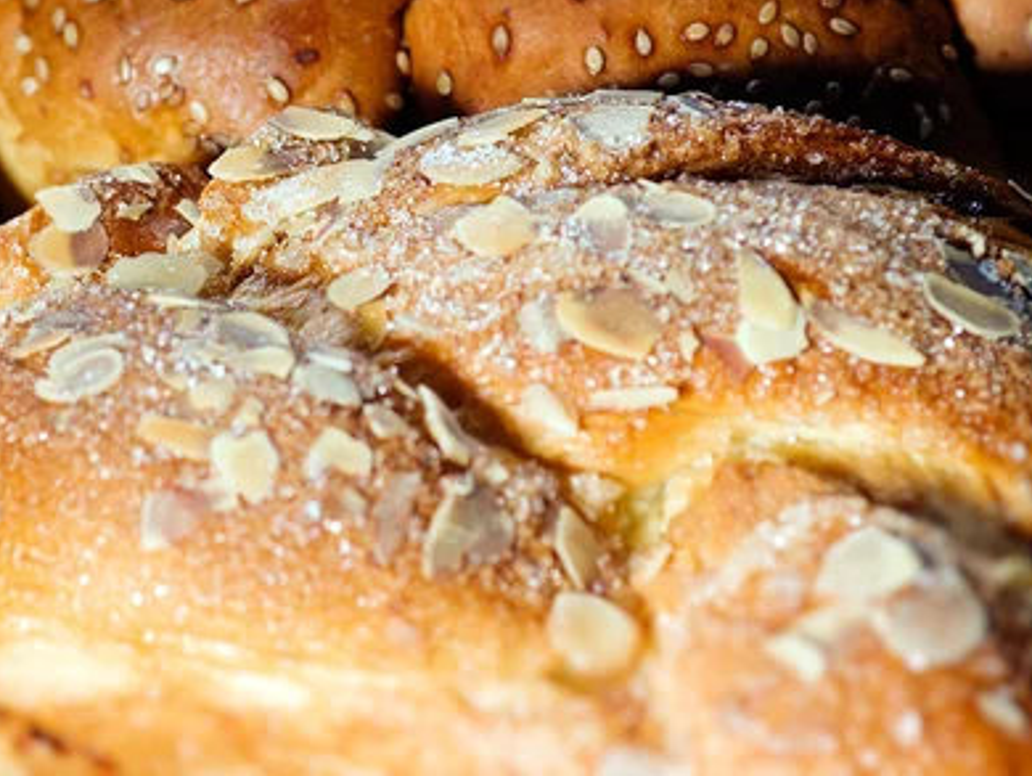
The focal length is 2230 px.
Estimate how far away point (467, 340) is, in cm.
31.3
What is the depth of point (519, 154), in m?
0.337
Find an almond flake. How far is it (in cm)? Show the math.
Location: (861, 337)
Edges: (808, 311), (922, 364)
Span in pixels = √((922 - 808)² + (364 - 311)²) = 126 px
Actual span ≈ 1.7 cm
Depth = focal length · actual span / span in pixels = 2230 · 1.7 / 126 = 30.1 cm
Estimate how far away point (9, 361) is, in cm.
31.8
